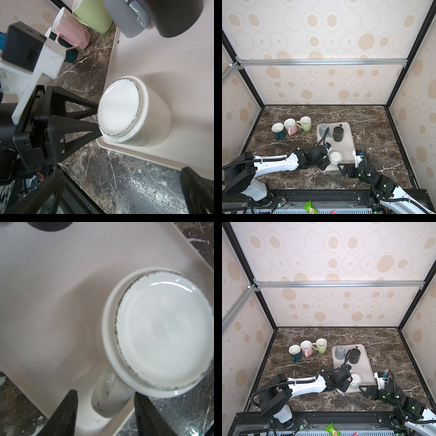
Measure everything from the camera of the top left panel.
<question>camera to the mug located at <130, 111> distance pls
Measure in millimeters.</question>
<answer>The mug located at <130, 111> sits about 129 millimeters away.</answer>
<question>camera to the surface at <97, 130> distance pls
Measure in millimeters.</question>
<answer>The surface at <97, 130> sits about 181 millimeters away.</answer>
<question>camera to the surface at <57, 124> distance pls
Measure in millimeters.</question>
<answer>The surface at <57, 124> sits about 148 millimeters away.</answer>
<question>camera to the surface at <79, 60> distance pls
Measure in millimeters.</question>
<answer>The surface at <79, 60> sits about 485 millimeters away.</answer>
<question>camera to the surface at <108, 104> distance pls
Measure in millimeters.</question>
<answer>The surface at <108, 104> sits about 156 millimeters away.</answer>
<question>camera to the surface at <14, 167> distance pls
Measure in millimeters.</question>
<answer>The surface at <14, 167> sits about 406 millimeters away.</answer>
